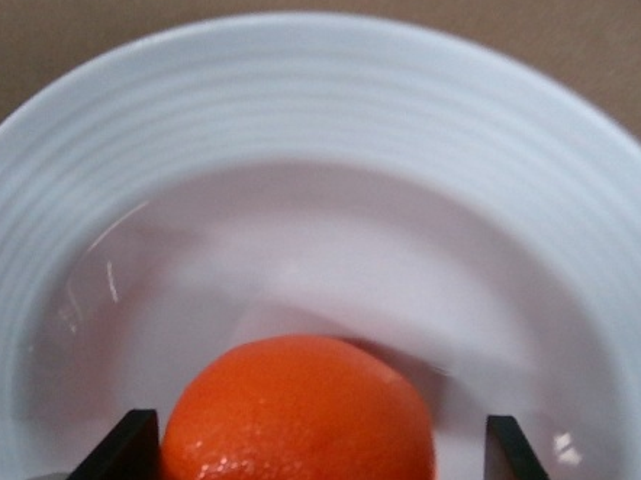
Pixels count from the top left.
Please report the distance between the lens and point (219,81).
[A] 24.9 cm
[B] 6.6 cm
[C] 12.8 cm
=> [C] 12.8 cm
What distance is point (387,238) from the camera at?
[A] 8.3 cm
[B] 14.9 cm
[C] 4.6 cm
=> [B] 14.9 cm
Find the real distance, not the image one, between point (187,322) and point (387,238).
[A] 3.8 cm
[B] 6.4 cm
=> [B] 6.4 cm
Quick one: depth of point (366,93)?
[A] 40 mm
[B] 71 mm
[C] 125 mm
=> [C] 125 mm
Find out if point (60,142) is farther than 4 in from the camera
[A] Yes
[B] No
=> [A] Yes
